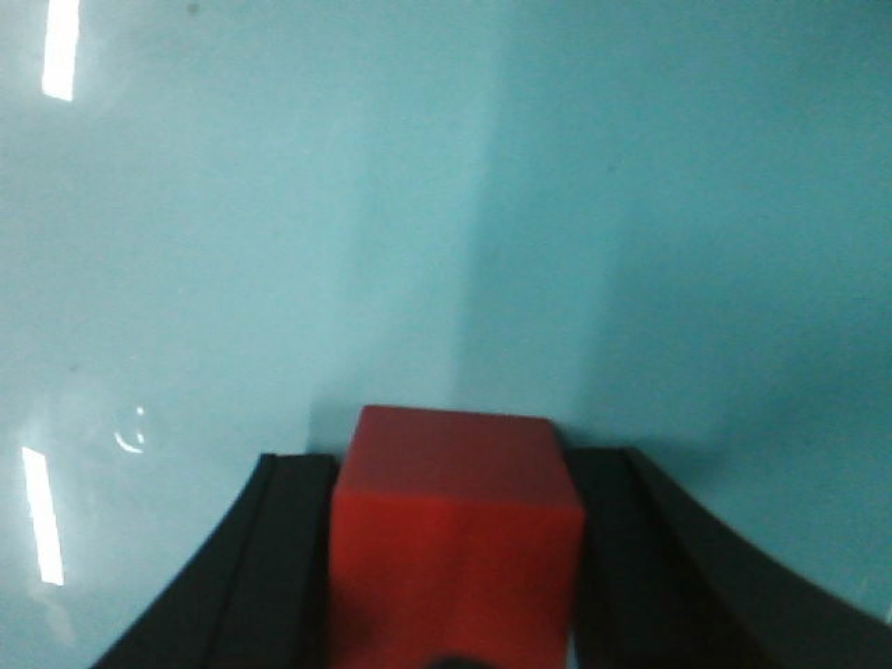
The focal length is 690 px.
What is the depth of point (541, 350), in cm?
12.7
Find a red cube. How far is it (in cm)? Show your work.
Location: (460, 519)
Endpoints: (332, 537), (580, 537)
Size in the image = 580 - 332 = 248 px
Actual size ~ 3.4 cm
Depth = focal length * actual size / size in the image = 690 * 3.4 / 248 = 9.5 cm
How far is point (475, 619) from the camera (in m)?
0.098
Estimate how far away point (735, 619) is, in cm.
7.0
